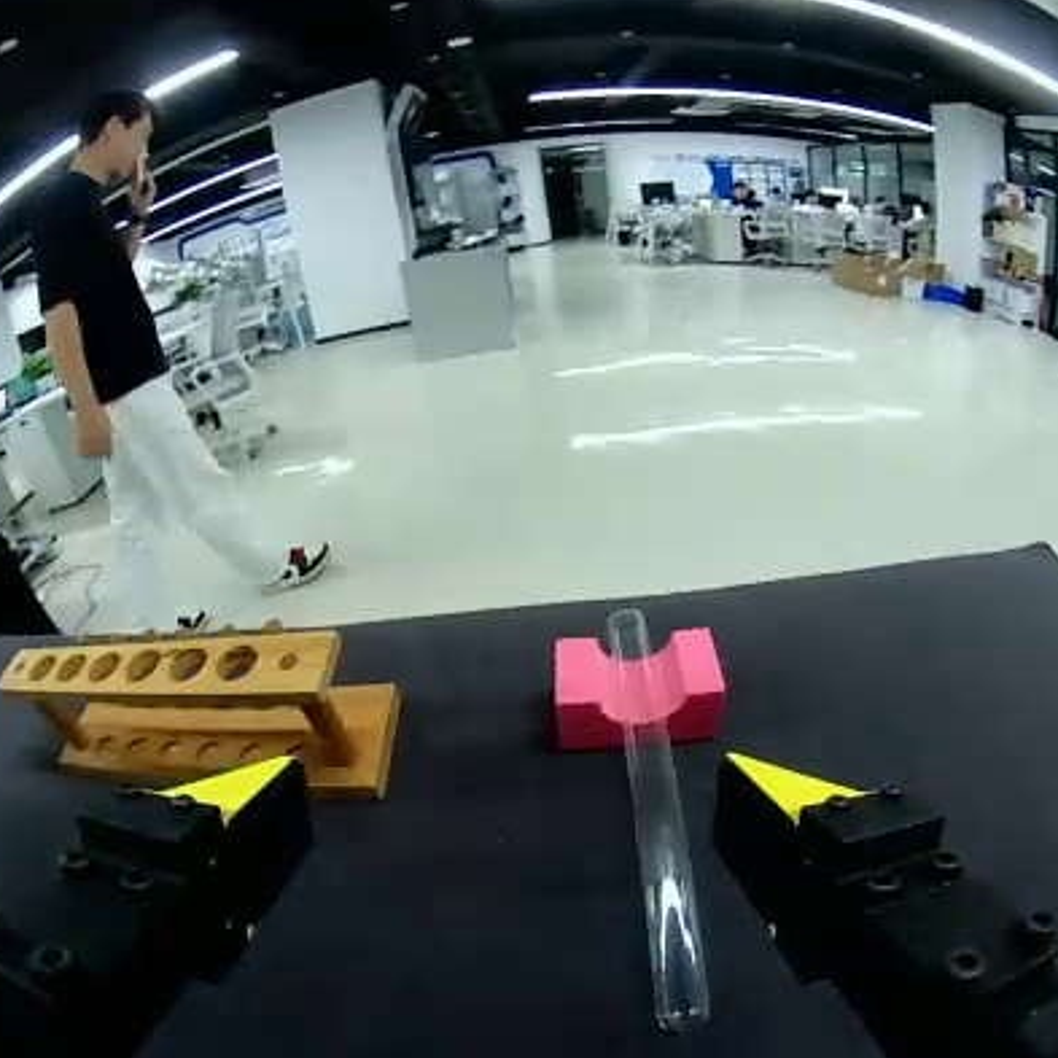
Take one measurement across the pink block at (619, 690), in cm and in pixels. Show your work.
True size ~ 7.7 cm
Edges: (556, 696), (723, 682)
Size in the image = sqrt((723 - 556)**2 + (696 - 682)**2) = 168 px
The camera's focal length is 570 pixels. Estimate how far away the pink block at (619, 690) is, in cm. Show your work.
Distance = focal length * true size / size in the image = 570 * 7.7 / 168 = 26.1 cm
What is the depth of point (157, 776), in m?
0.260
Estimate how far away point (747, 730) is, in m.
0.264
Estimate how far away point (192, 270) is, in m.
3.530
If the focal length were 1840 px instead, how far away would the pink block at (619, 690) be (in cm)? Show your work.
Distance = focal length * true size / size in the image = 1840 * 7.7 / 168 = 84.3 cm
